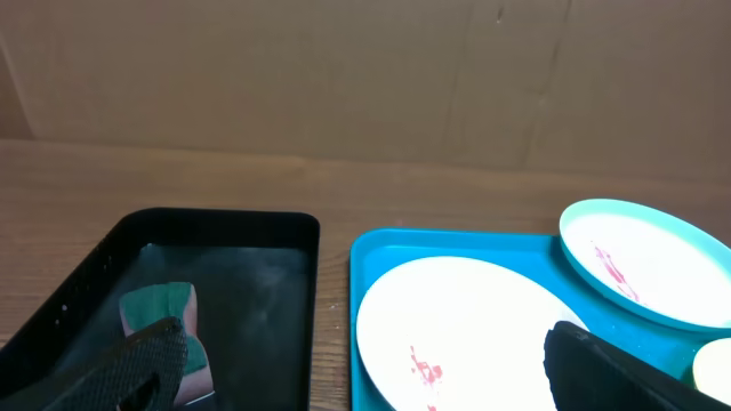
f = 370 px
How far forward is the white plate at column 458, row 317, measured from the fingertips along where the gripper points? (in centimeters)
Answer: Approx. 17.4 centimeters
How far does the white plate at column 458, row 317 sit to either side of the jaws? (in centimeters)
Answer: Right 7.9 centimeters
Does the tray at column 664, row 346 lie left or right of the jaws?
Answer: Right
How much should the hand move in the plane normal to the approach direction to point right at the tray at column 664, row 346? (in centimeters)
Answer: Right 25.4 centimeters; down 17.4 centimeters
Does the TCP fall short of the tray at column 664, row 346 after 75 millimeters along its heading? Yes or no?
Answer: Yes
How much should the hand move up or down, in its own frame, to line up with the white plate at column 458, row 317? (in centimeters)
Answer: Down 15.5 centimeters
